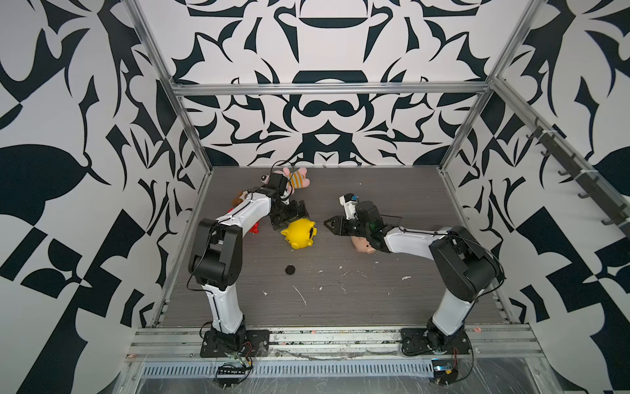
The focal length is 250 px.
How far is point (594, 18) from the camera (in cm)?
60.4
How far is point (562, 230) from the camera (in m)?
0.680
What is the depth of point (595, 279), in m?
0.597
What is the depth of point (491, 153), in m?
0.954
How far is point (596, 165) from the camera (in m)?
0.600
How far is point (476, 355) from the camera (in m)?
0.727
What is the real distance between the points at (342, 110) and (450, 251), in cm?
72.6
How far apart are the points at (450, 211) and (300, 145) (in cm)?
72.9
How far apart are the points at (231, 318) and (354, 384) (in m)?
0.392
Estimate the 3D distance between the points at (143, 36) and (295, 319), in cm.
103.1
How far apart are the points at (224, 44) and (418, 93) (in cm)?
73.5
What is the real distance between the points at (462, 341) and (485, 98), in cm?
86.7
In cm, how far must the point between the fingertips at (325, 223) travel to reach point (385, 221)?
24.0
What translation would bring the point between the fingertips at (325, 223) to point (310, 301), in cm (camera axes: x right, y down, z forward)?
-5.5, 25.3, -8.3
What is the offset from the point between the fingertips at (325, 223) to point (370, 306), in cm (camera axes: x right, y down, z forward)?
14.7, 26.3, -9.3
